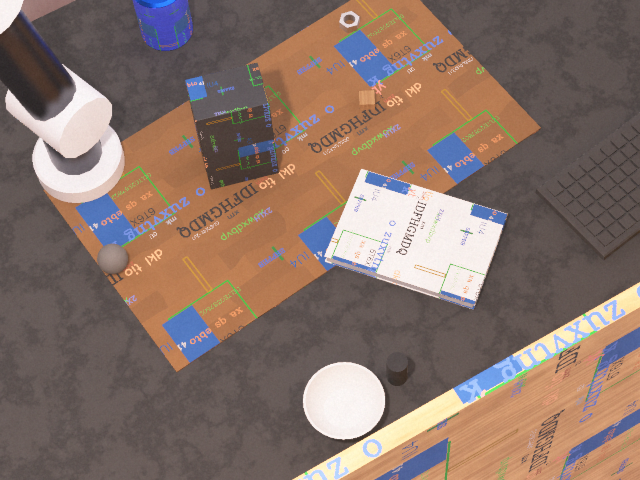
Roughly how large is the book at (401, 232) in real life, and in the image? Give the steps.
Physical span ~ 20.4 cm
Endpoints: (342, 213), (490, 261)
Span in pixels = sqrt((490 - 342)**2 + (261 - 213)**2) = 156 px
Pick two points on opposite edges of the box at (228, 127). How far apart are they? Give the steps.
Physical span ~ 9.6 cm
Endpoints: (197, 135), (270, 117)
Span in pixels = sqrt((270 - 197)**2 + (135 - 117)**2) = 75 px
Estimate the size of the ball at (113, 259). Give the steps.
Physical span ~ 3.8 cm
Endpoints: (97, 259), (127, 259)
Span in pixels = 127 - 97 = 30 px
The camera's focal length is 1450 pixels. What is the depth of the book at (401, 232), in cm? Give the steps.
Distance from the camera = focal length * physical span / span in pixels = 1450 * 20.4 / 156 = 189.6 cm
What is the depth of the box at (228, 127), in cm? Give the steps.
Distance from the camera = focal length * physical span / span in pixels = 1450 * 9.6 / 75 = 185.6 cm
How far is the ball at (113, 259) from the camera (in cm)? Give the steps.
Distance from the camera = focal length * physical span / span in pixels = 1450 * 3.8 / 30 = 183.7 cm
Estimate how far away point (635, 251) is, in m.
1.88
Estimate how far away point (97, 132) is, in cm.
185.4
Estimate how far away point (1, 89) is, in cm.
204.0
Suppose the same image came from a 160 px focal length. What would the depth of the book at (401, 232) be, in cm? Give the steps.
Distance from the camera = focal length * physical span / span in pixels = 160 * 20.4 / 156 = 20.9 cm
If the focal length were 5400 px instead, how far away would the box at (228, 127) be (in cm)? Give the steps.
Distance from the camera = focal length * physical span / span in pixels = 5400 * 9.6 / 75 = 691.2 cm
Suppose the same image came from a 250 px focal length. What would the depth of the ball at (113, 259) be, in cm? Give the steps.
Distance from the camera = focal length * physical span / span in pixels = 250 * 3.8 / 30 = 31.7 cm
